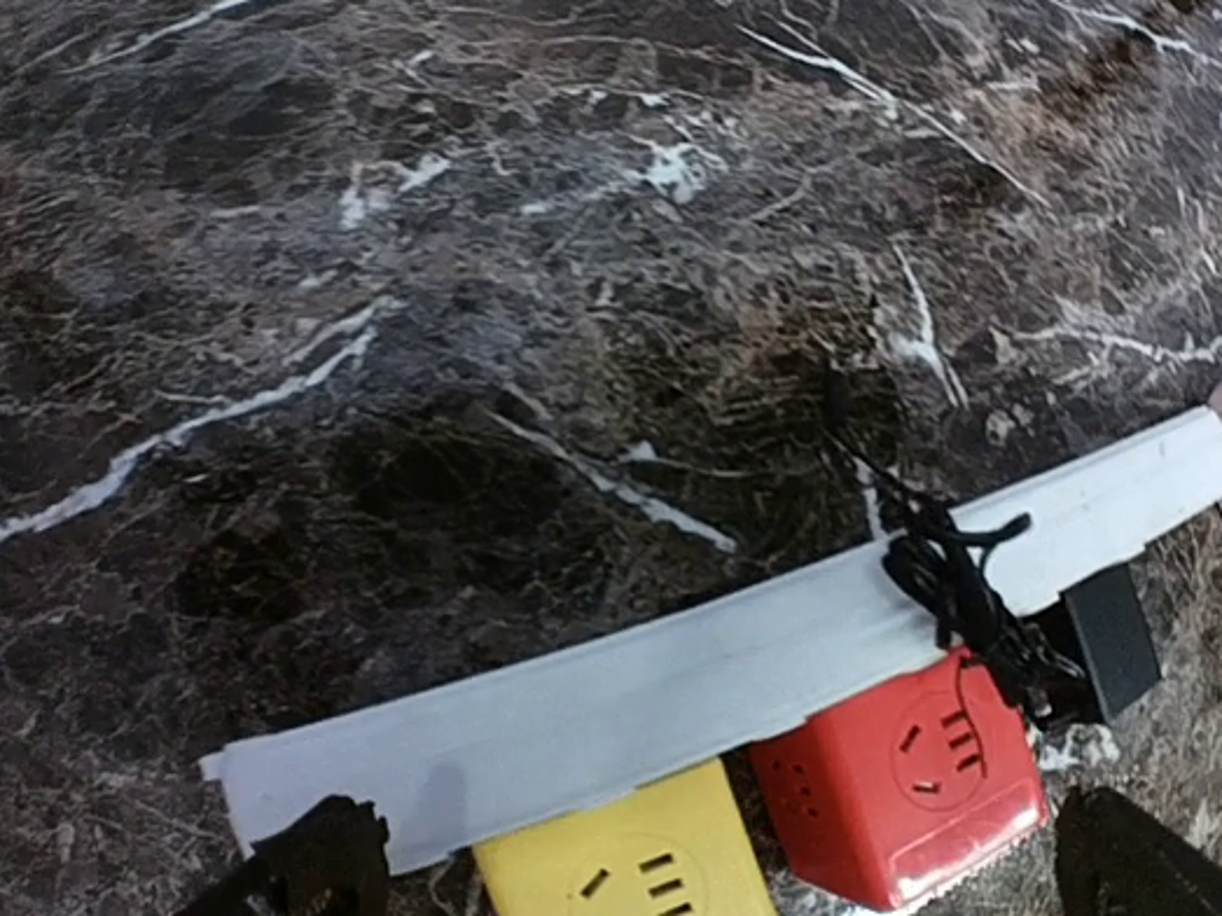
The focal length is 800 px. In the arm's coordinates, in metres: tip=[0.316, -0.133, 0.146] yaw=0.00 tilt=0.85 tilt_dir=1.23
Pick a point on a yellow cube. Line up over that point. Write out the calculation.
Yellow cube: pixel (636, 891)
Going straight down, the gripper lands at: (611, 803)
Offset right in the picture: about 0.005 m
Offset up in the picture: about -0.021 m
Picture right, in the arm's axes = (cos(yaw), sin(yaw)) = (cos(0.00), sin(0.00)) = (1.000, 0.000)
Picture up, in the arm's axes = (-sin(yaw), cos(yaw)) = (0.000, 1.000)
Move = offset right * picture right + offset up * picture up = 0.005 * (1.000, 0.000) + (-0.021) * (0.000, 1.000) = (0.005, -0.021) m
New position = tip + move = (0.316, -0.133) + (0.005, -0.021) = (0.321, -0.154) m
Length of the move = sqrt(0.005^2 + (-0.021)^2) = 0.022 m
Lined up before the move (within 0.02 m)? 0.022 >= 0.02, so no
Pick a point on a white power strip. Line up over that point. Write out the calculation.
White power strip: pixel (466, 762)
Going straight down, the gripper lands at: (611, 803)
Offset right in the picture: about -0.032 m
Offset up in the picture: about 0.009 m
Picture right, in the arm's axes = (cos(yaw), sin(yaw)) = (cos(0.00), sin(0.00)) = (1.000, 0.000)
Picture up, in the arm's axes = (-sin(yaw), cos(yaw)) = (0.000, 1.000)
Move = offset right * picture right + offset up * picture up = -0.032 * (1.000, 0.000) + 0.009 * (0.000, 1.000) = (-0.032, 0.009) m
New position = tip + move = (0.316, -0.133) + (-0.032, 0.009) = (0.284, -0.124) m
Length of the move = sqrt((-0.032)^2 + 0.009^2) = 0.033 m
Lined up before the move (within 0.02 m)? 0.033 >= 0.02, so no
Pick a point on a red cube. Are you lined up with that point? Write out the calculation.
Red cube: pixel (907, 786)
Going straight down, the gripper lands at: (611, 803)
Offset right in the picture: about 0.073 m
Offset up in the picture: about -0.001 m
Picture right, in the arm's axes = (cos(yaw), sin(yaw)) = (cos(0.00), sin(0.00)) = (1.000, 0.000)
Picture up, in the arm's axes = (-sin(yaw), cos(yaw)) = (0.000, 1.000)
Move = offset right * picture right + offset up * picture up = 0.073 * (1.000, 0.000) + (-0.001) * (0.000, 1.000) = (0.073, -0.001) m
New position = tip + move = (0.316, -0.133) + (0.073, -0.001) = (0.389, -0.134) m
Length of the move = sqrt(0.073^2 + (-0.001)^2) = 0.073 m
Lined up (within 0.02 m)? 0.073 >= 0.02, so no
